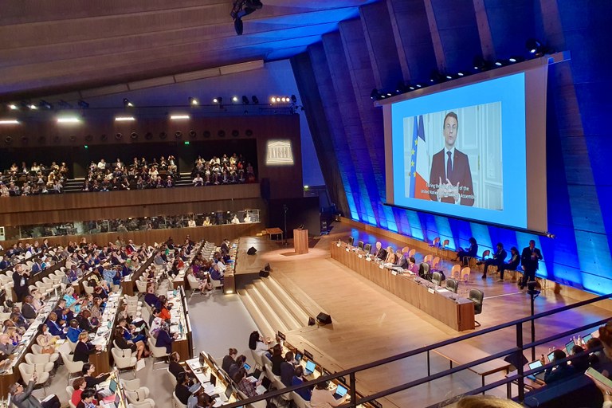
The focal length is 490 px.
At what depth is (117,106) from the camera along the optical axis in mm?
24609

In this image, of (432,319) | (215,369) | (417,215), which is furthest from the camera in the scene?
(417,215)

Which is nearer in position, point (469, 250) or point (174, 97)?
point (469, 250)

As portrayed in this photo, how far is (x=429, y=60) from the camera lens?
14.1 meters

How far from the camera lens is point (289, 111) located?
78.7 ft

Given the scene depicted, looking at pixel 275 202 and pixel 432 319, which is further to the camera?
pixel 275 202

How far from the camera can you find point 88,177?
22594mm

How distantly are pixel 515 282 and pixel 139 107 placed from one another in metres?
18.1

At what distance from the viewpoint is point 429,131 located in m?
13.4

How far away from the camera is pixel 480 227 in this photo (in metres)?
13.2

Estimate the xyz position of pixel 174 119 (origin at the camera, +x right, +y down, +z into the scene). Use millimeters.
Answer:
(-6069, -3905, 22719)

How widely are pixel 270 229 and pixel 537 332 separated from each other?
47.9ft

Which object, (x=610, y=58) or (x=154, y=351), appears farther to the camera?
(x=154, y=351)

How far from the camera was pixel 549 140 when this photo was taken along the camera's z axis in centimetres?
988

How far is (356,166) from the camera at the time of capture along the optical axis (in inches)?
782

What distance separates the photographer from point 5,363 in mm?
8914

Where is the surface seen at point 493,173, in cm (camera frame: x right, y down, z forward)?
(414, -68, 1089)

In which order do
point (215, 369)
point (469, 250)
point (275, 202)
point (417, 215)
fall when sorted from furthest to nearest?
point (275, 202) > point (417, 215) > point (469, 250) > point (215, 369)

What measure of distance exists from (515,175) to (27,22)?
34.1ft

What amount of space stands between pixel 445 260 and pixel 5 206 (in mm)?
17760

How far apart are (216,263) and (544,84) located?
426 inches

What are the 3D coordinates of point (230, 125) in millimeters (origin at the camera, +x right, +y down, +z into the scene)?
(-3551, -3701, 23281)

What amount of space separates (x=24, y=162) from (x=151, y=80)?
709cm
